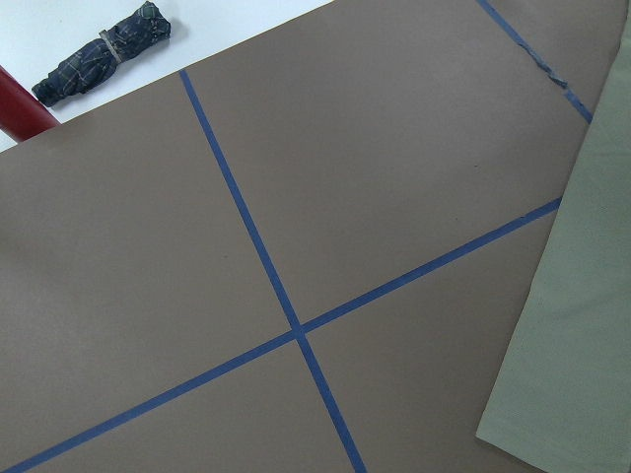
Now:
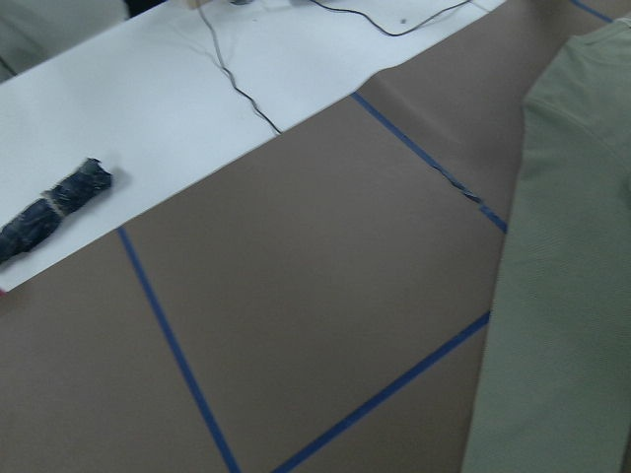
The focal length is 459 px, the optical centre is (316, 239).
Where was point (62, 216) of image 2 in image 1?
[119, 61]
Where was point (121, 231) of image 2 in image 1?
[183, 73]
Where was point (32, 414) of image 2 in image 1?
[89, 237]
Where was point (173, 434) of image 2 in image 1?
[226, 270]
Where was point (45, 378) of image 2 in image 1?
[103, 206]
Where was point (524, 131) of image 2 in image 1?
[628, 18]
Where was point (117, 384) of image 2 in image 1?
[174, 220]
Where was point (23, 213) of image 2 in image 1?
[80, 50]
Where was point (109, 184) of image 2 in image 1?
[167, 34]
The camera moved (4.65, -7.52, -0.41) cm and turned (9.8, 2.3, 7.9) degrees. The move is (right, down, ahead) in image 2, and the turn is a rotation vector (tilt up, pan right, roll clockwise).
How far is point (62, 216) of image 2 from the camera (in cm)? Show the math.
In image 1: (119, 61)
Lens distortion: small
Without the rotation = (119, 61) rotated by (-9.8, -2.3, -7.9) degrees = (89, 172)
Shift in y = 172 - 216 = -44 px
Pixels from centre = 172 - 239 = -67 px
Depth = (focal length · move down - pixels from centre · move ahead) / shift = (459 · (-7.52) - (-67) · (-0.41)) / (-44) = (-3451.68 - 27.47) / (-44) = -3479.15 / (-44) = 79.1 cm
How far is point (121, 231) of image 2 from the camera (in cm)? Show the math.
In image 1: (183, 73)
Lens distortion: small
Without the rotation = (183, 73) rotated by (-9.8, -2.3, -7.9) degrees = (153, 176)
Shift in y = 176 - 231 = -55 px
Pixels from centre = 176 - 239 = -63 px
Depth = (focal length · move down - pixels from centre · move ahead) / shift = (459 · (-7.52) - (-63) · (-0.41)) / (-55) = (-3451.68 - 25.83) / (-55) = -3477.51 / (-55) = 63.2 cm
